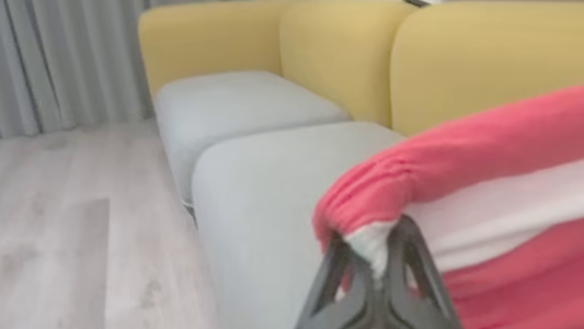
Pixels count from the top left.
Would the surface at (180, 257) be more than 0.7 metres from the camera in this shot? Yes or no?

Yes

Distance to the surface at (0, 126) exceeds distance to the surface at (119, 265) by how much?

Around 1.63 metres

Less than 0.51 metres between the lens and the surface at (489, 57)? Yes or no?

No

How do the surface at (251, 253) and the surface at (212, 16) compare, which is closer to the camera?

The surface at (251, 253)

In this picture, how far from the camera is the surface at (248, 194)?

Around 1.11 metres

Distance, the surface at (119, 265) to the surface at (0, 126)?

Around 2.04 metres

